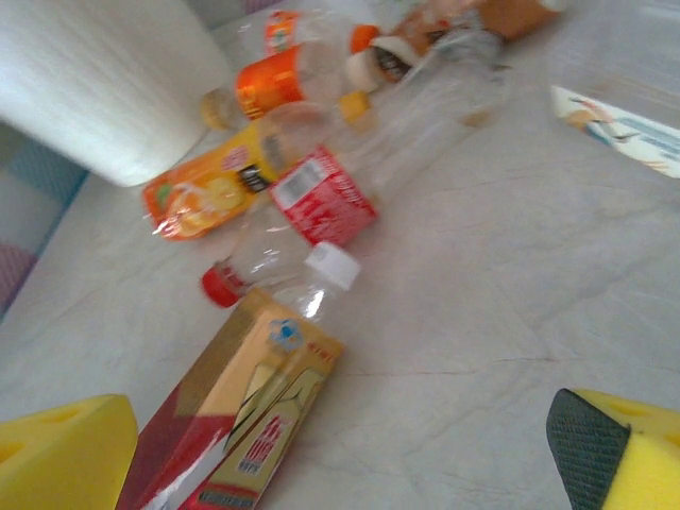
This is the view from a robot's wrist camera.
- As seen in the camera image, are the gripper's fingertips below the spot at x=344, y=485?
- No.
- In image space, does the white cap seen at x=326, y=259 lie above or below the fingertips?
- Above.
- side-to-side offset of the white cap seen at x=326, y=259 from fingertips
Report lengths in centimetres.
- Left 0.7 cm.
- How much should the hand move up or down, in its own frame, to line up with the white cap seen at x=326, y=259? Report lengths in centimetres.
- Down 3.5 cm.
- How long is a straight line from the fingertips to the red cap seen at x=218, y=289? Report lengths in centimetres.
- 20.8 cm.
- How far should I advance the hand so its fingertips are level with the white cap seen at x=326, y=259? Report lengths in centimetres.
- 14.6 cm.
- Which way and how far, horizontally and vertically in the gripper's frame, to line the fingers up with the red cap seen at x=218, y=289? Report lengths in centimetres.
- Left 8.2 cm, down 7.3 cm.
